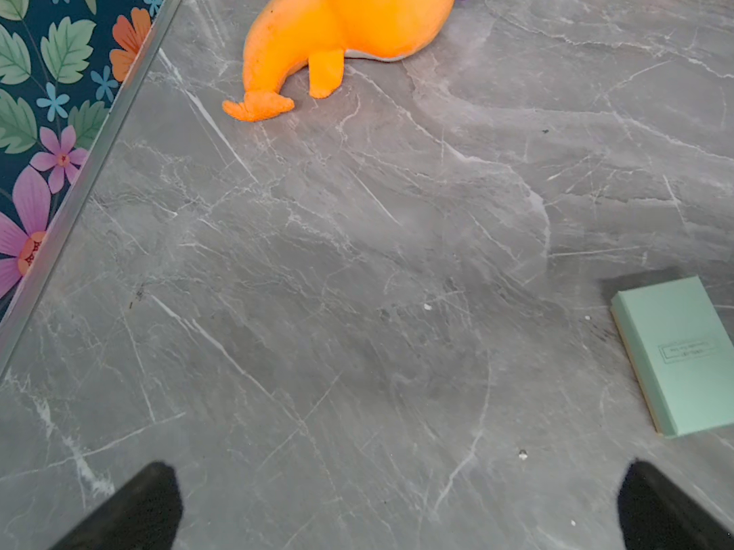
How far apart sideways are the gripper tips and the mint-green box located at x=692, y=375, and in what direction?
Close to 16.4 centimetres to the right.

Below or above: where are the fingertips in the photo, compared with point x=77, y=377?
The fingertips appear below point x=77, y=377 in the photo.

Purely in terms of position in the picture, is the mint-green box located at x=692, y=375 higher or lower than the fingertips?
In the picture, the mint-green box located at x=692, y=375 appears higher than the fingertips.

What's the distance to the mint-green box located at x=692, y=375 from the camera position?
Maybe 26.1 centimetres.

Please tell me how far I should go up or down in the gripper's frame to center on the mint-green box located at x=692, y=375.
The gripper should go 10.1 centimetres down.

